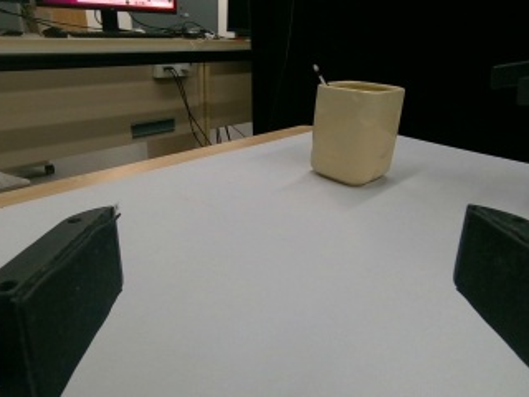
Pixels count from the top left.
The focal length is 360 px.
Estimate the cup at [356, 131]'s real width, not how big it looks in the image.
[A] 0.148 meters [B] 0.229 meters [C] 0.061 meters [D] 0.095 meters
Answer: D
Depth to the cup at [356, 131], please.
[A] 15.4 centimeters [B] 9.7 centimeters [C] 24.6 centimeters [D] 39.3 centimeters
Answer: D
